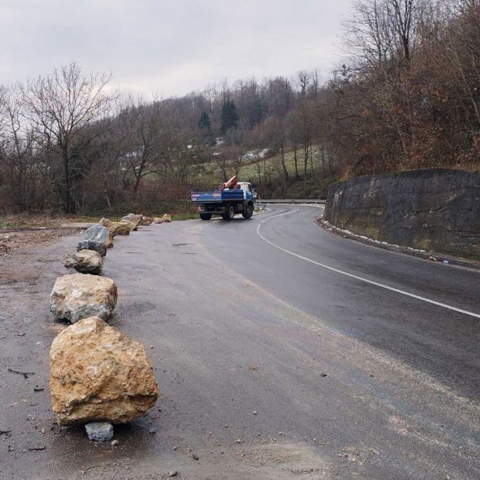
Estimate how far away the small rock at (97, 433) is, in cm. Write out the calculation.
Endpoints: (85, 432), (113, 432)
Real span ≈ 22.2 cm
Apparent span = 113 - 85 = 28 px
Focal length ≈ 490 px
Depth = focal length * real span / apparent span = 490 * 22.2 / 28 = 388.5 cm
